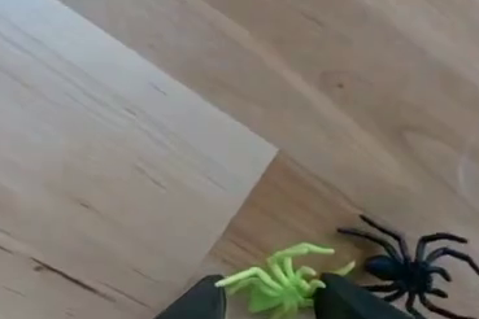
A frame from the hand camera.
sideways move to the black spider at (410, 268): Right by 0.033 metres.
